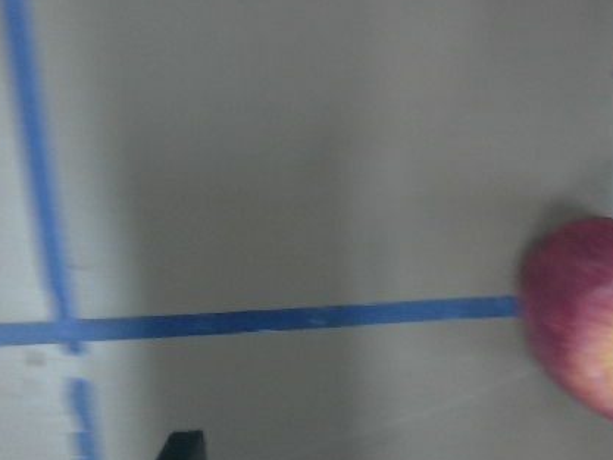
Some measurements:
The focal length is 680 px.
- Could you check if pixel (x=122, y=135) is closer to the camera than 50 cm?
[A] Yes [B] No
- A
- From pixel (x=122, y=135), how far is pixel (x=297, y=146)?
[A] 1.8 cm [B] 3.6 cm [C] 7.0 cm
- C
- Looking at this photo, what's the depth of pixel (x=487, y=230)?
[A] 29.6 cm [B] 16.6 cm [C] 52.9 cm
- A
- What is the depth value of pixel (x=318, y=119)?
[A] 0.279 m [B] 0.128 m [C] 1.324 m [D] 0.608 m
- A
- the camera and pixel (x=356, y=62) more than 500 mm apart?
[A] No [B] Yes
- A
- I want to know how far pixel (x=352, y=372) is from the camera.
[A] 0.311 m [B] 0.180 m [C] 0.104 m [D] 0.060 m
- A
